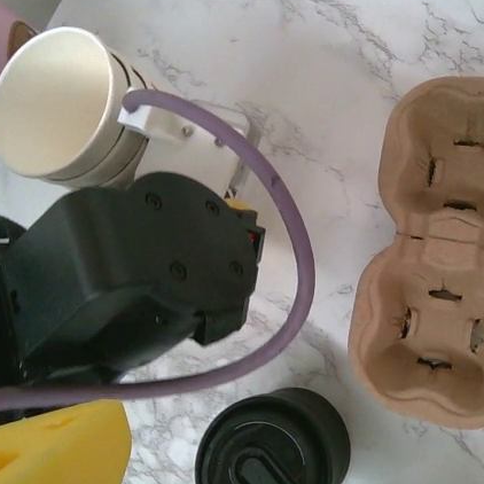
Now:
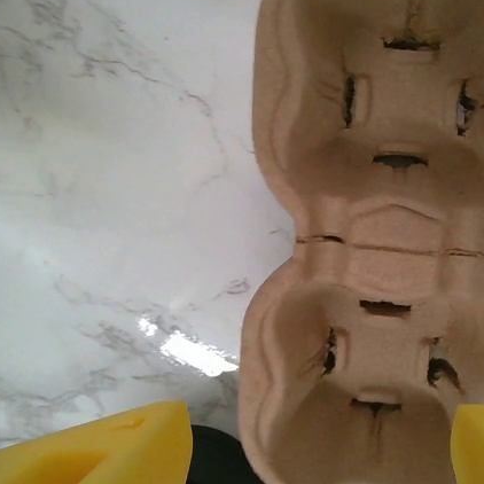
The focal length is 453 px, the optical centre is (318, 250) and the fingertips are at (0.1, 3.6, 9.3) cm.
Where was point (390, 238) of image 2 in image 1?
[450, 234]
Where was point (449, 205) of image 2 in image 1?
out of view
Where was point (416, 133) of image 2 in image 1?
[470, 191]
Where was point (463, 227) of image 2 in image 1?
out of view
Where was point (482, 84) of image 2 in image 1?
out of view
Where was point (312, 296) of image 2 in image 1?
[399, 279]
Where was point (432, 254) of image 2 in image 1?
[474, 243]
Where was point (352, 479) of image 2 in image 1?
[416, 387]
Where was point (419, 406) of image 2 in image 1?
[463, 366]
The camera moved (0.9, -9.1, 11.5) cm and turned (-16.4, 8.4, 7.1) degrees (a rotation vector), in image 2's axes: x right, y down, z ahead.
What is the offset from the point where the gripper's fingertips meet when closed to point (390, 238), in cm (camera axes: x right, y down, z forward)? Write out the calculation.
In image 1: (450, 234)
Lens distortion: small
Corrected for the turn = (450, 234) rotated by (16.4, -8.4, -7.1) degrees = (374, 89)
Disparity in y = 89 - 238 = -149 px
Pixels from centre = 89 - 250 = -161 px
Depth = (focal length × move down - pixels from centre × move ahead) / disparity = (453 × (-9.1) - (-161) × 11.5) / (-149) = (-4122.3 - (-1851.5)) / (-149) = -2270.8 / (-149) = 15.2 cm
Right of the camera = (x - centre x) × depth / focal length = (390 - 318) × 15.2 / 453 = 2.4 cm
Down from the camera = (y - centre y) × depth / focal length = (238 - 250) × 15.2 / 453 = -0.4 cm
Offset = (right, down, depth) - fingertips = (2.4, -0.4, 15.2) - (0.1, 3.6, 9.3) = (2.3, -4.0, 5.9) cm
Is that point where the fingertips would close? no
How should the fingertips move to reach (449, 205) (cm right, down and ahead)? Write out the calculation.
In image 1: out of view, so can't triangulate
Estimated depth ≈ 15.5 cm
Right of the camera = (x - centre x) × depth / focal length = (449 - 318) × 15.5 / 453 = 4.5 cm
Down from the camera = (y - centre y) × depth / focal length = (205 - 250) × 15.5 / 453 = -1.5 cm
Offset = (right, down, depth) - fingertips = (4.5, -1.5, 15.5) - (0.1, 3.6, 9.3) = (4.4, -5.1, 6.2) cm
Is that point where the fingertips would close? no
